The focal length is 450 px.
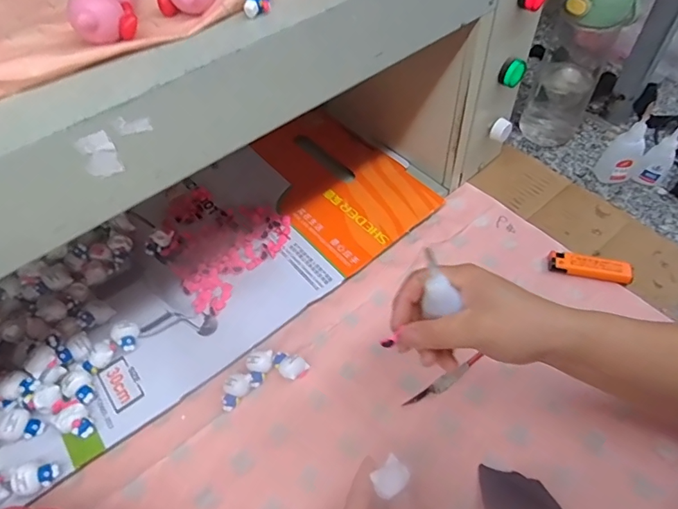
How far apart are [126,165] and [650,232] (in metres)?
0.538

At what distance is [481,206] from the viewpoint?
21.98 inches

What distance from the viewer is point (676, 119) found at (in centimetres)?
61.8

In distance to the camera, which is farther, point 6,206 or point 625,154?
point 625,154

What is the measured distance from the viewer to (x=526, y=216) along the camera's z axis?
544mm

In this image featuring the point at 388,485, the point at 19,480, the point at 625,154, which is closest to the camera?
the point at 388,485

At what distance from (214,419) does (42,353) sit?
0.541 feet

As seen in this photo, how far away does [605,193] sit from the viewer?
1.852 feet

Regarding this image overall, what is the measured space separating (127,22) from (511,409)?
0.406 m

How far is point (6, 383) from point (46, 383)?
0.029m

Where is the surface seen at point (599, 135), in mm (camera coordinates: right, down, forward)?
(362, -166, 631)

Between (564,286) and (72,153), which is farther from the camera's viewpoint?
(564,286)

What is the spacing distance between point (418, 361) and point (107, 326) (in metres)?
0.316

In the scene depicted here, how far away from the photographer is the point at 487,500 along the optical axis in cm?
34.9

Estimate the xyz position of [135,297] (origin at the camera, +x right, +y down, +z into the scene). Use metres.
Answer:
(-0.217, 0.046, 0.485)

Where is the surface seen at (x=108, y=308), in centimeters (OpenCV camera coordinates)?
(-23.6, 5.5, 46.5)

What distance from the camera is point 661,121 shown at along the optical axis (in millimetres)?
633

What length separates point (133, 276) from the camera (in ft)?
1.649

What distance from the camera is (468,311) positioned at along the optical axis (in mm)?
310

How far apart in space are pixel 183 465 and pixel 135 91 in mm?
307

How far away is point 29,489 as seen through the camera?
35.1 cm

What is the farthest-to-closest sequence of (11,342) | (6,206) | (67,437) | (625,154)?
(625,154) → (11,342) → (67,437) → (6,206)

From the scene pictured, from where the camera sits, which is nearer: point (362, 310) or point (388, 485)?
point (388, 485)
